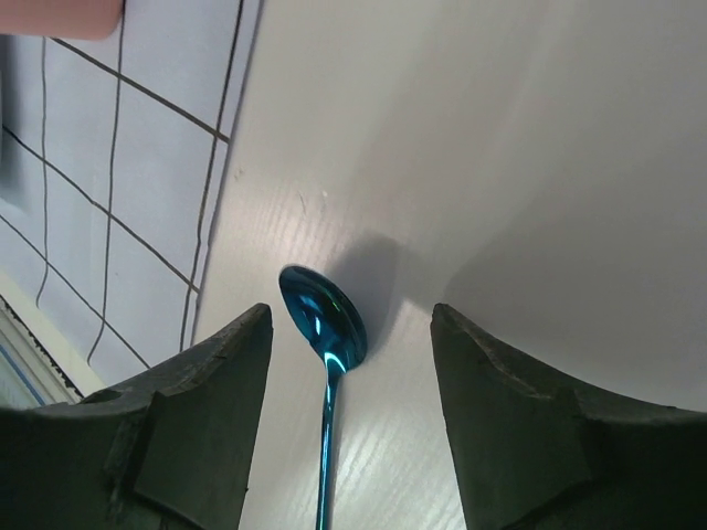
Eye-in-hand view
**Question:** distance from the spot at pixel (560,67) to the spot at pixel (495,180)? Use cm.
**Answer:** Around 3.4 cm

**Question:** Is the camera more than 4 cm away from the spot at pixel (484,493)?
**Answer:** Yep

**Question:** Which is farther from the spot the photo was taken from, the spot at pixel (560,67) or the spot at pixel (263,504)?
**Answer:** The spot at pixel (263,504)

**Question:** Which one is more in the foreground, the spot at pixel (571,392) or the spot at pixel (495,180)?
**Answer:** The spot at pixel (571,392)

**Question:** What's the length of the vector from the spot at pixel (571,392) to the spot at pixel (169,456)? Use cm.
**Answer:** Around 6.9 cm

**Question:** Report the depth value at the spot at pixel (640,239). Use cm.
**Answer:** Around 11.4 cm

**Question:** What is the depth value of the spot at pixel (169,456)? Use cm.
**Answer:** Around 6.8 cm

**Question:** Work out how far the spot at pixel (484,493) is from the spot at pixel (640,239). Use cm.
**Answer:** Around 7.7 cm

